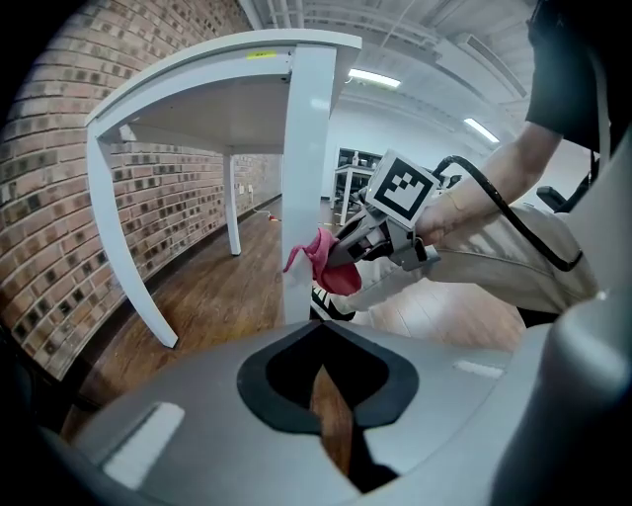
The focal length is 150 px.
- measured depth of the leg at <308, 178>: 0.17 meters
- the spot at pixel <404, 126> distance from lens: 2.77 meters
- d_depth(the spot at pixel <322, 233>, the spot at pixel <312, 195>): 0.03 meters
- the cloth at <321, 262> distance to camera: 0.21 meters
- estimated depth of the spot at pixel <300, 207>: 0.18 meters
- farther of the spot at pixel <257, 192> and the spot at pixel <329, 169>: the spot at pixel <329, 169>
